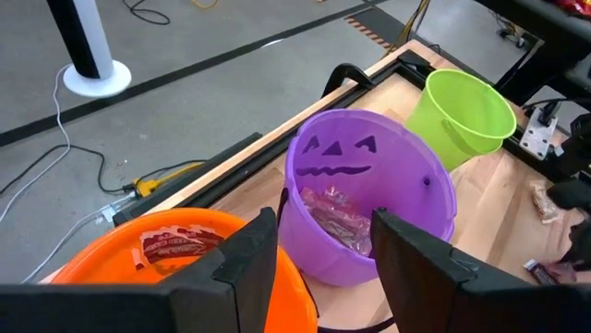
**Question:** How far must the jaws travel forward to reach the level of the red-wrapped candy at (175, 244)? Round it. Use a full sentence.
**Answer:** Ignoring sideways offset, the red-wrapped candy at (175, 244) is ahead of the fingertips along the gripper's pointing direction by 11 cm.

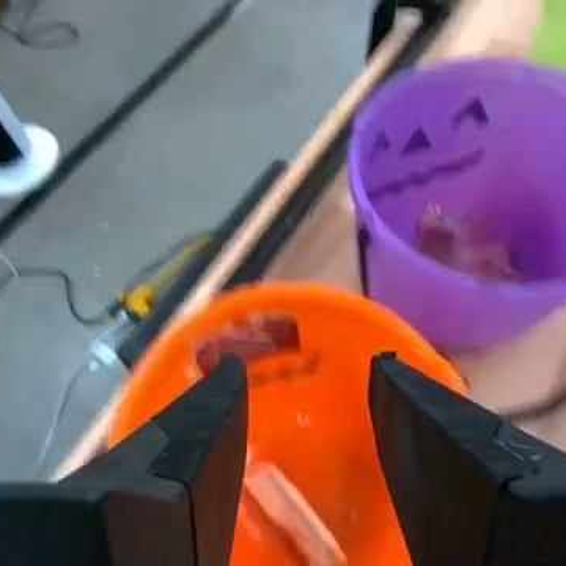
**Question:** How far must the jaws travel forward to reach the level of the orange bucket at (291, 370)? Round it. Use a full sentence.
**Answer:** Ignoring sideways offset, the orange bucket at (291, 370) is ahead of the fingertips along the gripper's pointing direction by 19 cm.

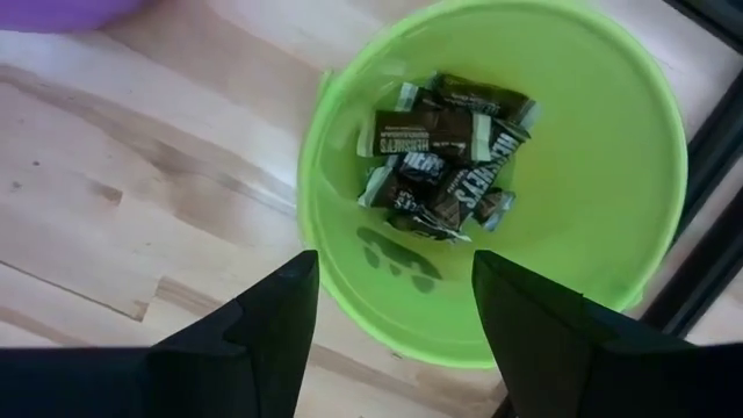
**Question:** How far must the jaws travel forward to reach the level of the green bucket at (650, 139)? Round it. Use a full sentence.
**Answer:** Ignoring sideways offset, the green bucket at (650, 139) is ahead of the fingertips along the gripper's pointing direction by 5 cm.

